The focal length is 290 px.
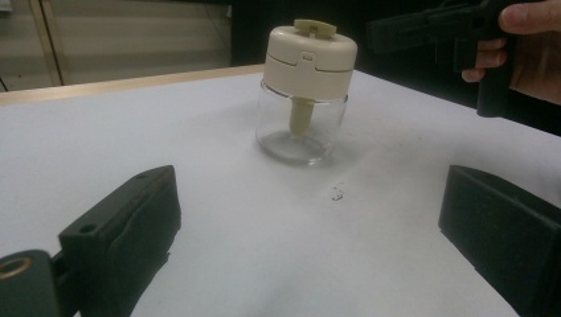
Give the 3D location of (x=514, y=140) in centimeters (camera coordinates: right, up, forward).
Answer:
(34.9, 2.7, 42.5)

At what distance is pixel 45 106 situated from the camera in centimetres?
31.1

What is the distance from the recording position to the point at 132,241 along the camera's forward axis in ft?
0.215

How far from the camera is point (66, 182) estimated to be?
21.6 centimetres

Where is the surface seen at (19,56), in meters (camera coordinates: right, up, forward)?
(-1.020, 0.401, 1.114)

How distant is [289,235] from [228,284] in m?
0.056

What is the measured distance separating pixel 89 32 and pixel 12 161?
1321mm

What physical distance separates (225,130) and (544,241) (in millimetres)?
293

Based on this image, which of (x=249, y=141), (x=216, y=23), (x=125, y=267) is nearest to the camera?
(x=125, y=267)

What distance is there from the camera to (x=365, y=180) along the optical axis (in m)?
0.278

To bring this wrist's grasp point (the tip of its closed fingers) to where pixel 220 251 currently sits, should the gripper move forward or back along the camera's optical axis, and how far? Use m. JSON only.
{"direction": "forward", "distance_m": 0.069}

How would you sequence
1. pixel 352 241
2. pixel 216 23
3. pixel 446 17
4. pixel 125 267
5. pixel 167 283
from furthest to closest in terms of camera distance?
pixel 216 23 → pixel 446 17 → pixel 352 241 → pixel 167 283 → pixel 125 267

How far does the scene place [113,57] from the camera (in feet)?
4.509

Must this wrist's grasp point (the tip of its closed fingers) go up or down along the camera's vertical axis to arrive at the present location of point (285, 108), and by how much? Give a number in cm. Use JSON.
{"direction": "up", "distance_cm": 5.1}

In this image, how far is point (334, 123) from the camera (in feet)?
0.872

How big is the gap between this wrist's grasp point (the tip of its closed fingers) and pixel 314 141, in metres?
0.158

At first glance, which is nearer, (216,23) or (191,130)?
(191,130)

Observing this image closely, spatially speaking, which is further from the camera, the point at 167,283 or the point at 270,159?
the point at 270,159

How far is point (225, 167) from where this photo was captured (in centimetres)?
26.4

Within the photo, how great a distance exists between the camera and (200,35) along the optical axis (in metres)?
1.673

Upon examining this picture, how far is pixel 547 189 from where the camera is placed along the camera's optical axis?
1.026 ft

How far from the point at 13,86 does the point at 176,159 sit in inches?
53.00

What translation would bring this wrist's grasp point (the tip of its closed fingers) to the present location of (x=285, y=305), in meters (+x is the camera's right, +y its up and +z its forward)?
(-0.007, -0.074, 0.044)

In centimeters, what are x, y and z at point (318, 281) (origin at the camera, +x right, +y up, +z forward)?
(2.3, -7.5, 17.3)

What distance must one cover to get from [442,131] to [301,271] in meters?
0.344

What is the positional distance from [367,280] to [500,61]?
219 millimetres

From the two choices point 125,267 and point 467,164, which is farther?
point 467,164
